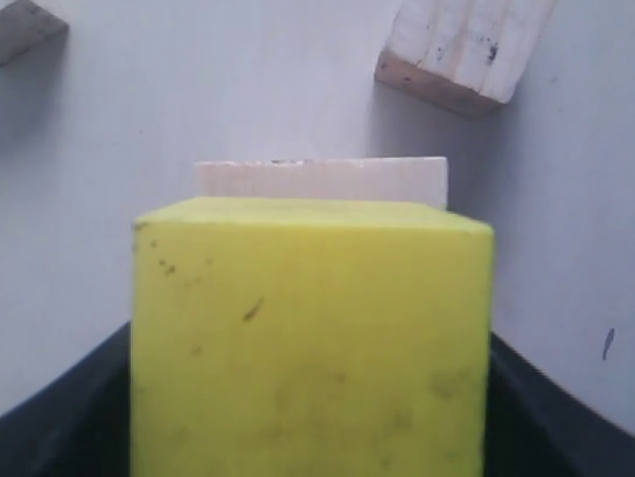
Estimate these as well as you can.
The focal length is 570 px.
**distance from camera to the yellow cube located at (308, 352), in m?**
Its depth is about 0.088 metres.

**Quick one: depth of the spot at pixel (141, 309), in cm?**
Roughly 8.9 centimetres from the viewpoint.

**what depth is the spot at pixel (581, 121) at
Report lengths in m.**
The camera is 0.250 metres from the spot at pixel (581, 121).

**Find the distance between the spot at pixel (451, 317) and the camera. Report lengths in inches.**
The spot at pixel (451, 317) sits about 3.5 inches away.

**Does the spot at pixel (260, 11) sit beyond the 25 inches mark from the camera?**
No.

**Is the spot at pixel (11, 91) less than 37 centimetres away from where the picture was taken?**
Yes.

